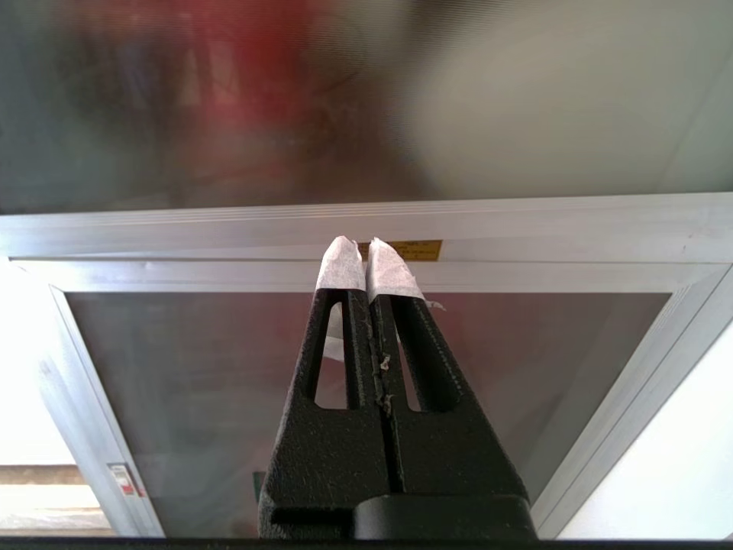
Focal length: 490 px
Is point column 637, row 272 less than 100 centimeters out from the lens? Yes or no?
yes
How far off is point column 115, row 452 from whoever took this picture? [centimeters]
55.8 centimeters
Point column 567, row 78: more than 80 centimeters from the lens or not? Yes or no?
no
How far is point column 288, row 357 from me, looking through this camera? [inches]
18.5 inches
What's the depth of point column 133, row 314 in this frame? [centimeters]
41.4 centimeters
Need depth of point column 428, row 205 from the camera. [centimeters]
38.2 centimeters
